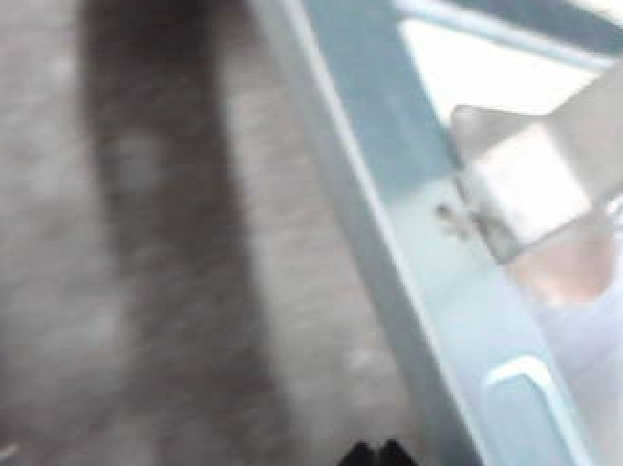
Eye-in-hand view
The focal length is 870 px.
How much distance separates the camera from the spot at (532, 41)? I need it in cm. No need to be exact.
It's roughly 20 cm from the lens.
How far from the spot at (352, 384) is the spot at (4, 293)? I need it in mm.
About 86 mm, straight-line.
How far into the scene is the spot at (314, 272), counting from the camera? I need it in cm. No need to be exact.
Its depth is about 19 cm.
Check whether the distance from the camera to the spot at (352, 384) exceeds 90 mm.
Yes.
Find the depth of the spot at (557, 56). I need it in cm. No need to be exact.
Its depth is about 21 cm.
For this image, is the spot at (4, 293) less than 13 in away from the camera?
Yes.
